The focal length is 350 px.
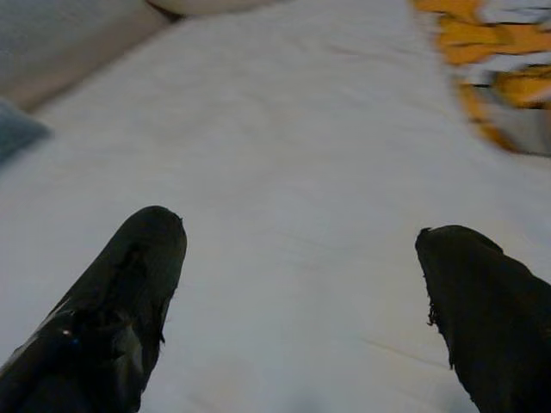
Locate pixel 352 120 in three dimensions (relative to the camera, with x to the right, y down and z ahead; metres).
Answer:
(0.095, -0.102, 0.428)

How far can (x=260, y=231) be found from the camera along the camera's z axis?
1.040 ft

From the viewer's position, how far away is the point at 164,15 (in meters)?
1.099

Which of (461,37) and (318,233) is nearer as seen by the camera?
(318,233)

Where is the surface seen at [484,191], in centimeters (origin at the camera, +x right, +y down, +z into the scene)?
(17.7, -1.1, 29.5)

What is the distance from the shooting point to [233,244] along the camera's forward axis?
12.24 inches

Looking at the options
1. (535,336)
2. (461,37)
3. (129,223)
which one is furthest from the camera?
(461,37)

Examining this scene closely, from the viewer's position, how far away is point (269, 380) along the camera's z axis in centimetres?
21.9

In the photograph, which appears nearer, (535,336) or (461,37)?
(535,336)

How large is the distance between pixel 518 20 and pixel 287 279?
1.803 feet

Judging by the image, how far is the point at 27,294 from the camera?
1.037 ft

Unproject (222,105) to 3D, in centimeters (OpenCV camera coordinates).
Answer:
(-8.3, -15.4, 54.5)

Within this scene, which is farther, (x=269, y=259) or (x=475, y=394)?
(x=269, y=259)

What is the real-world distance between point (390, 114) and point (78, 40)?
2.676 feet

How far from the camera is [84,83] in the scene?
83.6 centimetres

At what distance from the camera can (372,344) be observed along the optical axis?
8.70 inches

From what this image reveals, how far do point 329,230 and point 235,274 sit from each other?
87 millimetres

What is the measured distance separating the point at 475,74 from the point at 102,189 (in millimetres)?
478

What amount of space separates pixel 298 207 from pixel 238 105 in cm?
26.7

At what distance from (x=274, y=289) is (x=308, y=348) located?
5.4 centimetres

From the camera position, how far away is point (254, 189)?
0.366 metres

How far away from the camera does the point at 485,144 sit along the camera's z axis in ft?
1.112

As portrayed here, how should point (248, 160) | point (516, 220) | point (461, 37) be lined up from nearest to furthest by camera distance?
1. point (516, 220)
2. point (248, 160)
3. point (461, 37)
